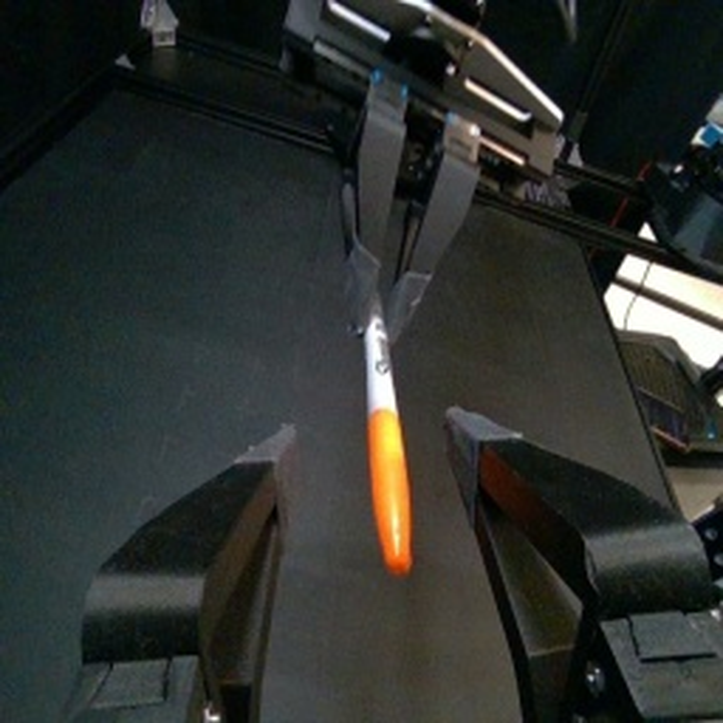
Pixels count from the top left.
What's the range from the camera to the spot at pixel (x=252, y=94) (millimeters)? 747 mm
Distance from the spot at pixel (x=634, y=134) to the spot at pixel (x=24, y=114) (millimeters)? 967 mm
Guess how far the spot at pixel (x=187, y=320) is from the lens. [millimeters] 440 mm
